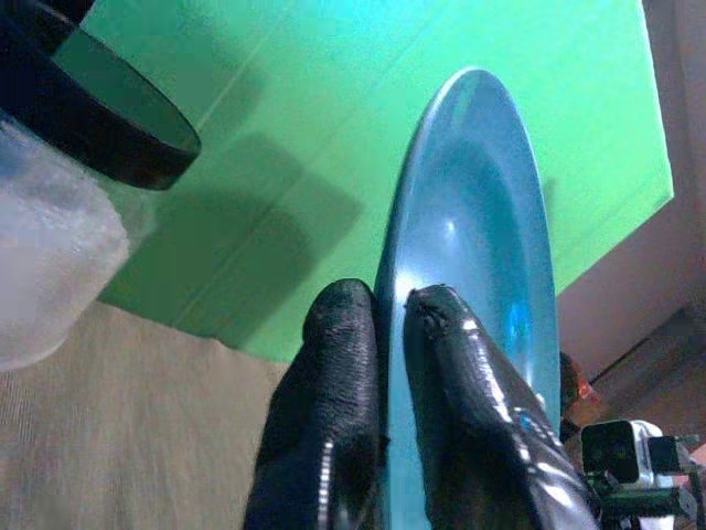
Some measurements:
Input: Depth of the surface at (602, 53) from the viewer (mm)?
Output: 397 mm
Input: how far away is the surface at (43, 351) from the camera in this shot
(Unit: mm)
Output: 232 mm
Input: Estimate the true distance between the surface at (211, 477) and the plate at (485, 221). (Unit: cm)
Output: 25.2 cm
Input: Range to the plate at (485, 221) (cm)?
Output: 20.4 cm
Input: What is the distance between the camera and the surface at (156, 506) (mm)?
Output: 263 mm
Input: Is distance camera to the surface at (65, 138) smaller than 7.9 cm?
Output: nope
